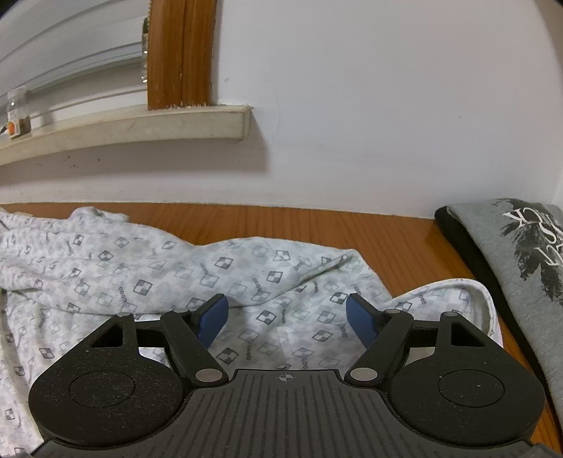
the depth at the wooden table at (387, 239) in cm? No need to be exact. Say it as you would aloud.
=> Twenty-six centimetres
Camera distance of the white garment at (147, 274) in cm? No need to be exact. Say it as you would aloud.
=> Fifteen centimetres
If you measured straight from the spot at pixel (329, 323) to the spot at pixel (266, 279) with a ruler, what would you get in cm? No need to be exact. Say it as you would aloud.
=> Five centimetres
Which one is more distant from the lens: the spot at pixel (331, 102) or the spot at pixel (329, 323)?
=> The spot at pixel (331, 102)
Find which of the spot at pixel (96, 304) and the spot at pixel (107, 397) lies farther from the camera.
=> The spot at pixel (96, 304)
I'd like the distance from the camera to the spot at pixel (449, 47). I need it in cm. No need to be exact. Say it as you would aloud.
=> Nineteen centimetres
